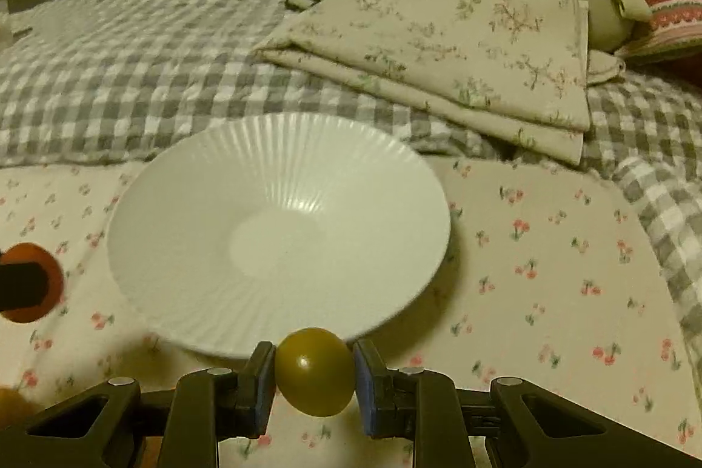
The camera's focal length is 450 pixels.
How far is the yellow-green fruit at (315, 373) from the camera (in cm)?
13.8
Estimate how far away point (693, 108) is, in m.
0.338
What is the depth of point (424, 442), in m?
0.069
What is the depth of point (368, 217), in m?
0.294
